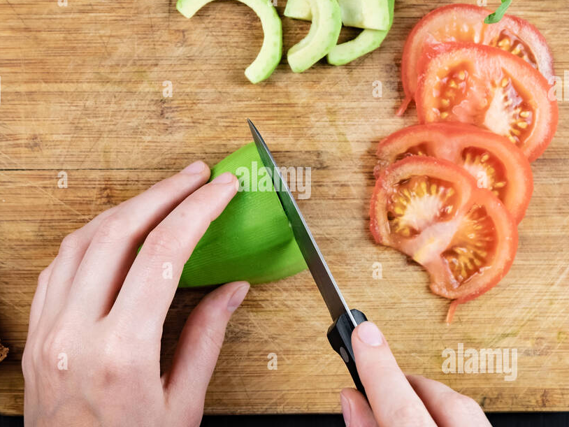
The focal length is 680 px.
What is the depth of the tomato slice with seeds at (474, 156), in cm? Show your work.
Edge pixels: (380, 141), (533, 191)
True size: about 7.6 cm
Apparent size = sqrt((533 - 380)^2 + (191 - 141)^2) = 161 px
Depth = focal length * true size / apparent size = 680 * 7.6 / 161 = 32.1 cm
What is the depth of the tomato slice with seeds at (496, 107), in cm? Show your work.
Edge pixels: (418, 69), (558, 120)
True size: about 7.1 cm
Apparent size = sqrt((558 - 418)^2 + (120 - 69)^2) = 149 px
Depth = focal length * true size / apparent size = 680 * 7.1 / 149 = 32.4 cm
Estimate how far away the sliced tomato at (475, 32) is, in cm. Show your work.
Edge pixels: (400, 77), (549, 46)
True size: about 7.4 cm
Apparent size = sqrt((549 - 400)^2 + (77 - 46)^2) = 152 px
Depth = focal length * true size / apparent size = 680 * 7.4 / 152 = 33.1 cm
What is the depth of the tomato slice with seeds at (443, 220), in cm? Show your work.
Edge pixels: (383, 170), (502, 278)
True size: about 7.7 cm
Apparent size = sqrt((502 - 383)^2 + (278 - 170)^2) = 161 px
Depth = focal length * true size / apparent size = 680 * 7.7 / 161 = 32.5 cm
